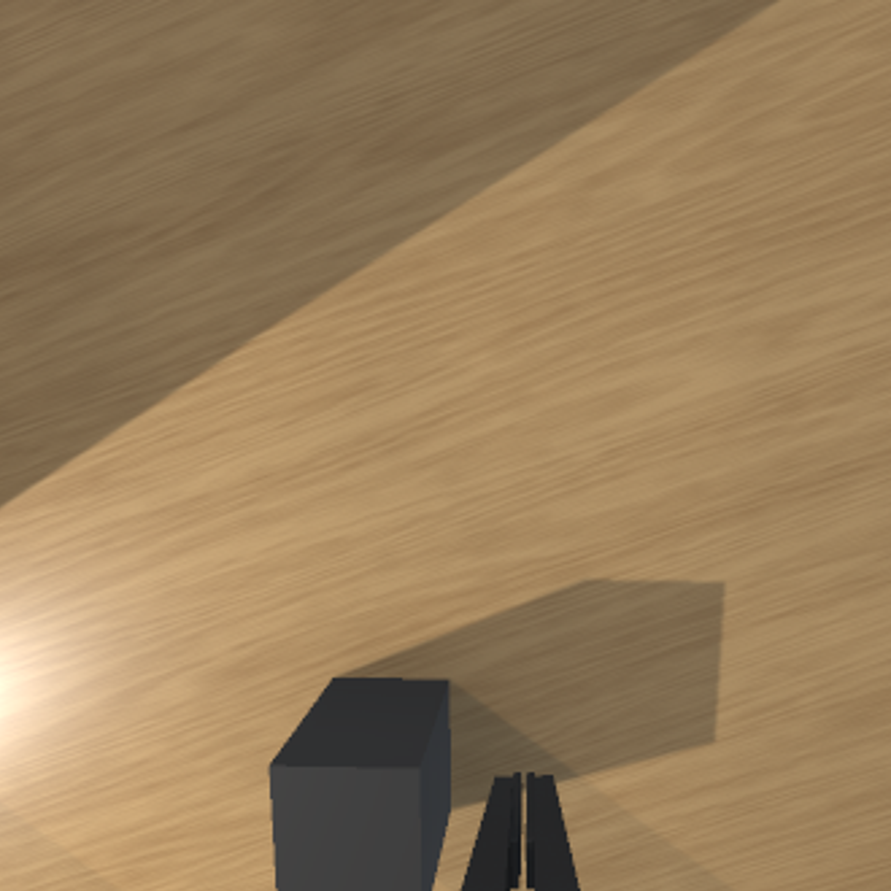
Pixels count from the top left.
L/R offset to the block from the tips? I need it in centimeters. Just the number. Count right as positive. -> -4
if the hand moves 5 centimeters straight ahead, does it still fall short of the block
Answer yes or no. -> No.
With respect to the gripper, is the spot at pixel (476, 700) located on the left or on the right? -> left
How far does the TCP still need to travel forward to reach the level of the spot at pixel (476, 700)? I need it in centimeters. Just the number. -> 8
